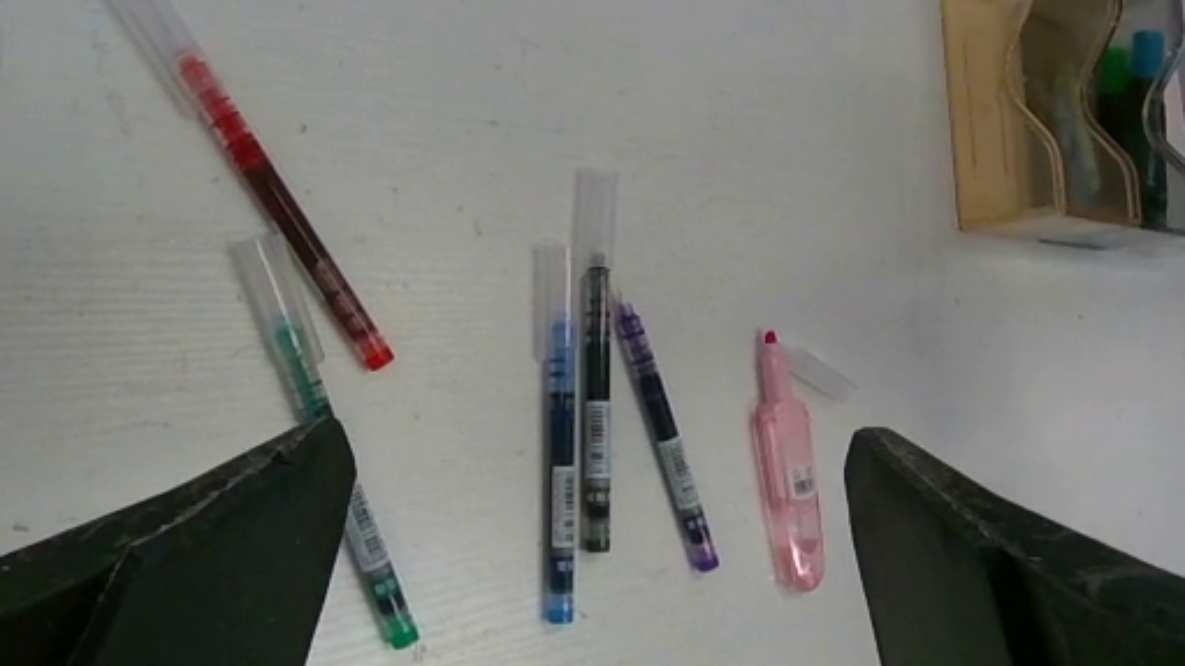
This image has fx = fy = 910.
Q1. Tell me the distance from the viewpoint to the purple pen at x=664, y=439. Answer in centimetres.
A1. 36.9 centimetres

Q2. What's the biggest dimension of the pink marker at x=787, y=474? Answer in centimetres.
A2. 11.9 centimetres

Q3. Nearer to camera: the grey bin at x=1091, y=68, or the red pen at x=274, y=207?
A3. The red pen

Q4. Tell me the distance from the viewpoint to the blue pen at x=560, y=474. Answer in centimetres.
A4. 33.9 centimetres

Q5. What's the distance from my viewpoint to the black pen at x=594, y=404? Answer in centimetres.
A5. 35.2 centimetres

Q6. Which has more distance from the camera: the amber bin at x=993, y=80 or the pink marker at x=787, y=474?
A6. The amber bin

